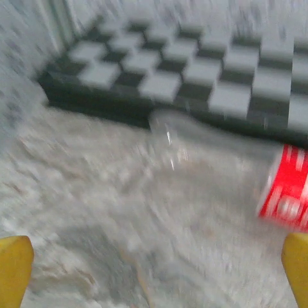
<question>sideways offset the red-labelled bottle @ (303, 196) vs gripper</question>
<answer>Should be 10.5 cm right.</answer>
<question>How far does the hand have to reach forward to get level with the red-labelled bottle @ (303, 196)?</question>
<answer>About 7.9 cm.</answer>
